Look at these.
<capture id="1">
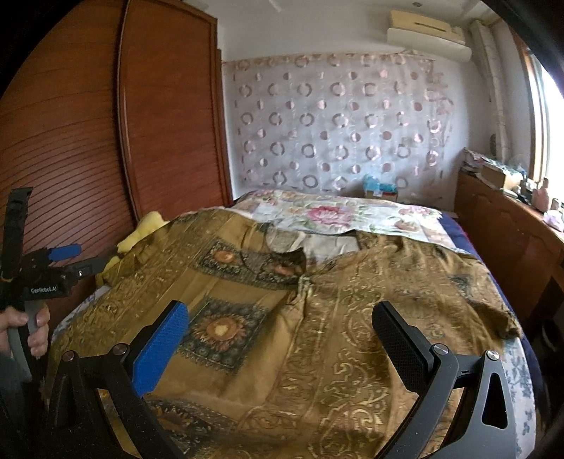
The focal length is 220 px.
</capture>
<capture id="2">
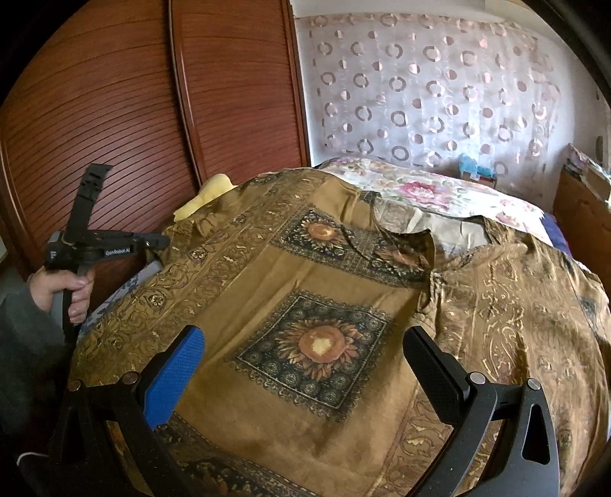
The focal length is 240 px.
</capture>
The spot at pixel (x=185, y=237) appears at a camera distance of 32.8 centimetres.
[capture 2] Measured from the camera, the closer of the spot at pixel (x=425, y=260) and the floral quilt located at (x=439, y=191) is the spot at pixel (x=425, y=260).
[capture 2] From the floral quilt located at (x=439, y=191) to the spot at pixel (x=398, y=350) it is 109.1 centimetres.
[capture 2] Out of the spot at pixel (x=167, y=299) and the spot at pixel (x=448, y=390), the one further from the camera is the spot at pixel (x=167, y=299).
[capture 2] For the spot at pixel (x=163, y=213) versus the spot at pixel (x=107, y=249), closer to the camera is the spot at pixel (x=107, y=249).
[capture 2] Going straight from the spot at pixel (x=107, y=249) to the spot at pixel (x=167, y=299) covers 9.5 centimetres.
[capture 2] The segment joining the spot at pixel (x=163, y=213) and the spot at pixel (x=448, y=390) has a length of 86.0 centimetres.
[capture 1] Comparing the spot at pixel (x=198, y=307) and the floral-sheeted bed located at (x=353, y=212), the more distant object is the floral-sheeted bed located at (x=353, y=212).
